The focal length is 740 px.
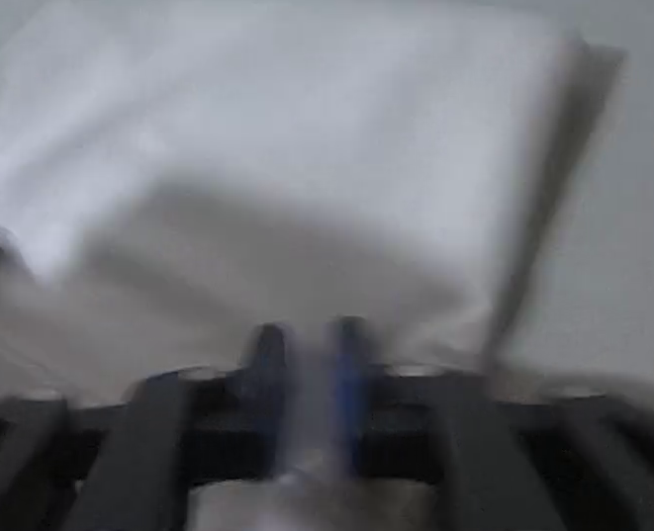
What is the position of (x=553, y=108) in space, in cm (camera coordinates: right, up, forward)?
(6.4, 4.3, 19.6)

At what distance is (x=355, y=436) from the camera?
96mm

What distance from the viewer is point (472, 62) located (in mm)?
196

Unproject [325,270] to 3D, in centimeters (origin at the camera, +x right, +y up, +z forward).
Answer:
(0.0, -0.1, 17.2)

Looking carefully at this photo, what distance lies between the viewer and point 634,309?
0.15 m

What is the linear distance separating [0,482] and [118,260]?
12.7 cm

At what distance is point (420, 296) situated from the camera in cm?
16.1

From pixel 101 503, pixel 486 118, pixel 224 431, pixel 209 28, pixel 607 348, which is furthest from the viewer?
pixel 209 28

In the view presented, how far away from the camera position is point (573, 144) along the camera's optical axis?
0.634 ft

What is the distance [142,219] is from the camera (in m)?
0.20

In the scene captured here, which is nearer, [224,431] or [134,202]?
[224,431]

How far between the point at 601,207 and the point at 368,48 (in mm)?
84

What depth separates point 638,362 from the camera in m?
0.15

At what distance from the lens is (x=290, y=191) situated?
0.620 feet

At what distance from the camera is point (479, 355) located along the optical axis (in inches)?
6.16

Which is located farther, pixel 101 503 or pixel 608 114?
pixel 608 114

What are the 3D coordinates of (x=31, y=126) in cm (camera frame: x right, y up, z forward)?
(-10.5, 4.7, 24.3)

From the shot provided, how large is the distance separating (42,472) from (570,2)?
0.23 meters

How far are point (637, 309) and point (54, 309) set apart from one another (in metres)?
0.15

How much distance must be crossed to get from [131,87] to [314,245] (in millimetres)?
101

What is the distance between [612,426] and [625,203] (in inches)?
4.12

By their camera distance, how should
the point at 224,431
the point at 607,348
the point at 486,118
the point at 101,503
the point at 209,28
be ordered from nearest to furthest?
the point at 101,503 < the point at 224,431 < the point at 607,348 < the point at 486,118 < the point at 209,28

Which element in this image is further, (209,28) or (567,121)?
(209,28)
